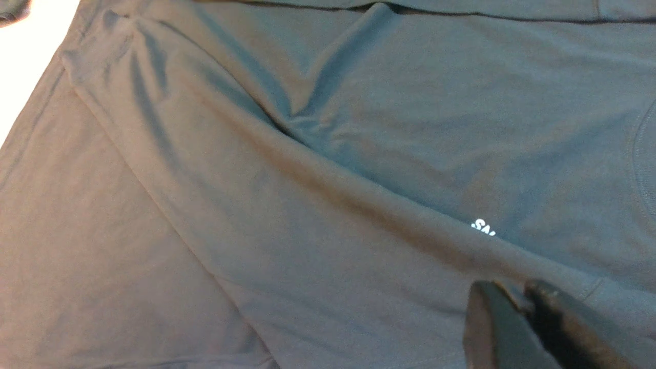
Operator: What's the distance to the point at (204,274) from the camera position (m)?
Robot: Approximately 0.369 metres.
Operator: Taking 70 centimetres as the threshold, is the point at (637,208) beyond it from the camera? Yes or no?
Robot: no
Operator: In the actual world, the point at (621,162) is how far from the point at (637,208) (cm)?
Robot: Roughly 3.6 centimetres in a straight line.
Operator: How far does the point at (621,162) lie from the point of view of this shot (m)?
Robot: Looks like 0.329 metres.
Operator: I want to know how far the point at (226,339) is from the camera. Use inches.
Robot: About 13.4 inches.
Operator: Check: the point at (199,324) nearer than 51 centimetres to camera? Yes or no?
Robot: yes
